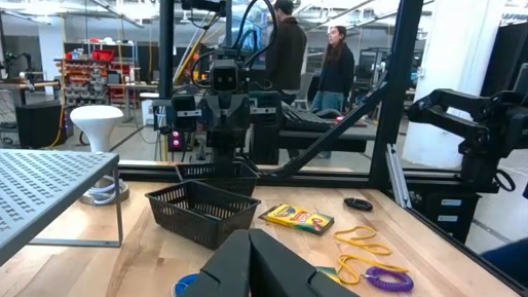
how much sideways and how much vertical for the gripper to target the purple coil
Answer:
Correction is 21.6 centimeters right and 20.1 centimeters down.
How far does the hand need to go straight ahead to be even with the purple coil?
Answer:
24.2 centimeters.
